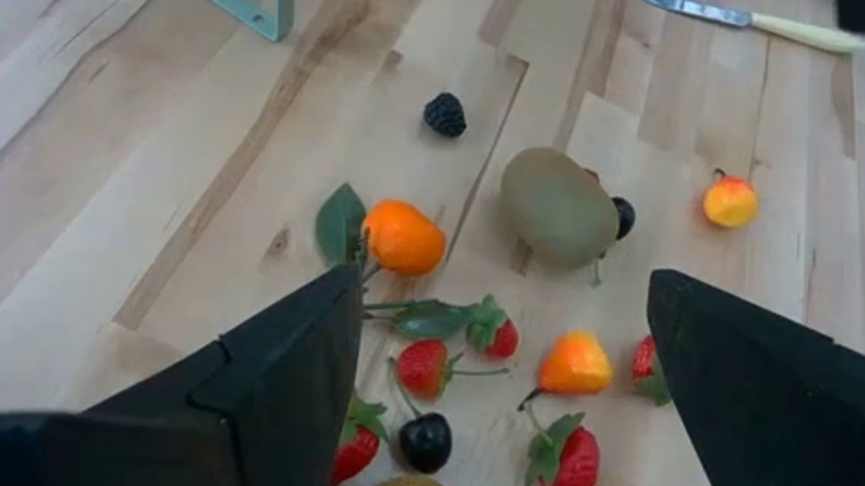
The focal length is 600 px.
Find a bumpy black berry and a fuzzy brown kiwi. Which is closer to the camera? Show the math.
Bumpy black berry: pixel (444, 113), depth ≈ 35.6 cm
Fuzzy brown kiwi: pixel (558, 207), depth ≈ 31.3 cm
Comparison: 31.3 < 35.6
Answer: fuzzy brown kiwi
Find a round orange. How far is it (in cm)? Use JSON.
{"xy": [403, 236], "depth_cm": 28.5}
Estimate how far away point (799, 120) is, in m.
0.463
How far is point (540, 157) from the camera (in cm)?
33.5
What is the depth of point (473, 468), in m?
0.278
